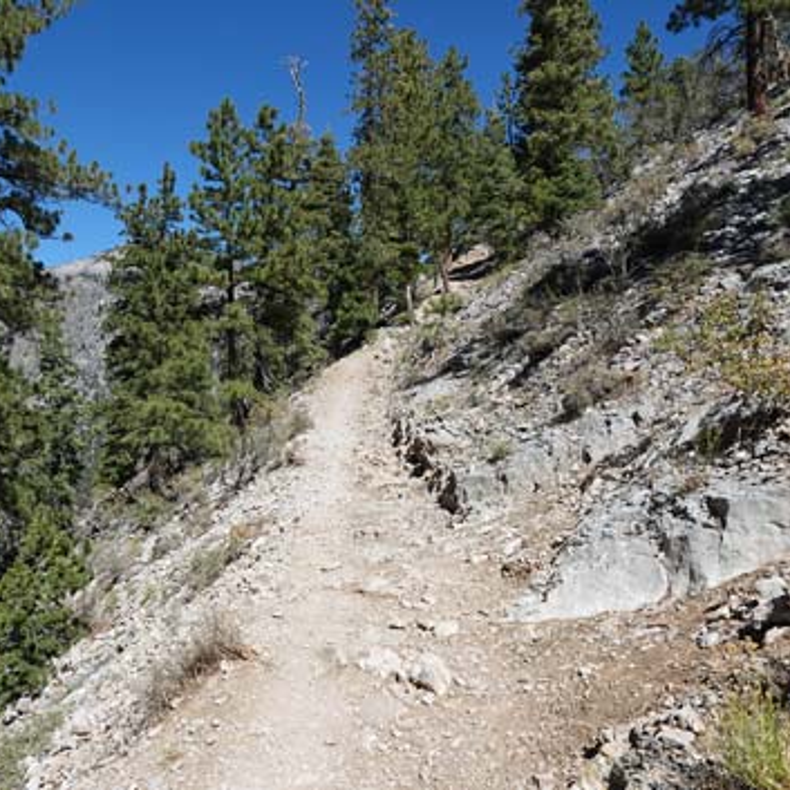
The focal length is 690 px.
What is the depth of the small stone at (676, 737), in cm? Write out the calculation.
Edge pixels: (657, 734), (695, 741)
Actual span ≈ 21.4 cm
Apparent span = √((695 − 657)² + (741 − 734)²) = 39 px
Depth = focal length × actual span / apparent span = 690 × 21.4 / 39 = 378.6 cm
